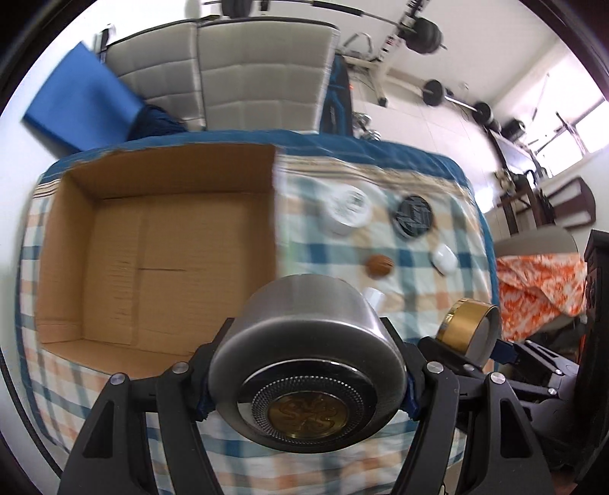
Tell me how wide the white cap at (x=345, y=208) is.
Just about 7.3 centimeters.
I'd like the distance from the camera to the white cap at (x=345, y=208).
About 32.5 centimeters.
